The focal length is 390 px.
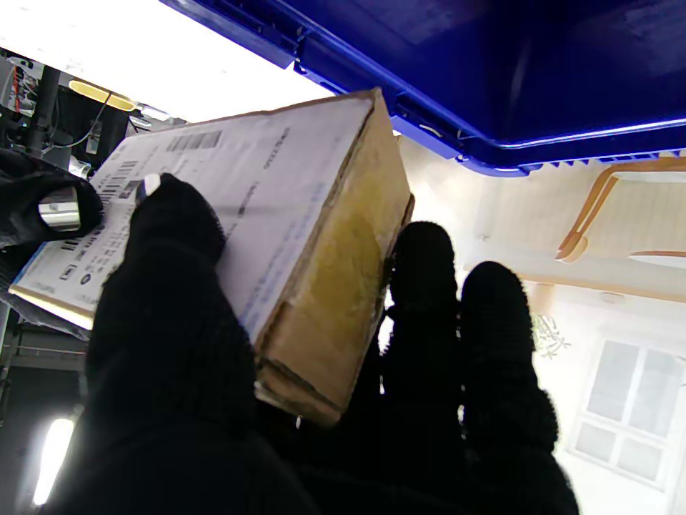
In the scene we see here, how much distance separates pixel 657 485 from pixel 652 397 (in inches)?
3.68

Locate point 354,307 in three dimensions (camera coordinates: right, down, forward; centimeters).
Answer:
(0.3, 1.3, 10.5)

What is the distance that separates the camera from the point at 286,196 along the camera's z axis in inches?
3.87

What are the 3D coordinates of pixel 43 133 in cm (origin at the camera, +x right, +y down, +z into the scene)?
(-78.4, -32.5, 99.7)

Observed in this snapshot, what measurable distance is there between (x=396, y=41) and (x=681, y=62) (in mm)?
151

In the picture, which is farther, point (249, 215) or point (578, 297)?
point (578, 297)

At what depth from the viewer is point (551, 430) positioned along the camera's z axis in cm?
10.0

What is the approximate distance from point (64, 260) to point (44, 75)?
117.0cm

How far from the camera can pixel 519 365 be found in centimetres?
10.7

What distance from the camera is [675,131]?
8.51 inches

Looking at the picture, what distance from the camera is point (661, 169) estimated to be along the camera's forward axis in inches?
22.11

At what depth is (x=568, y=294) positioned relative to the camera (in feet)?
1.858

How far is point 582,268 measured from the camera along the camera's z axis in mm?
571

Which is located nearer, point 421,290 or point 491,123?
point 421,290

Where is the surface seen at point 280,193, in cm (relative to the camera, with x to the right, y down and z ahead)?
(-1.6, -1.6, 10.0)

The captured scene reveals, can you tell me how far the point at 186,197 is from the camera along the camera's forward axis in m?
0.084

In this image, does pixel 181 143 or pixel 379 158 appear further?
pixel 181 143

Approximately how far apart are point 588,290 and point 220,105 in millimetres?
674

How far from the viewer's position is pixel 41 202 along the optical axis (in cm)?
12.0

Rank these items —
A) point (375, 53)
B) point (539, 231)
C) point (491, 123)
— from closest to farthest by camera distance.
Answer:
point (375, 53)
point (491, 123)
point (539, 231)

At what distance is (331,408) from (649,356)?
533mm

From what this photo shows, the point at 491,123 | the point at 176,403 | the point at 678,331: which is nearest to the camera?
the point at 176,403

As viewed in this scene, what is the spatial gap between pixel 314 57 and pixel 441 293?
0.158m
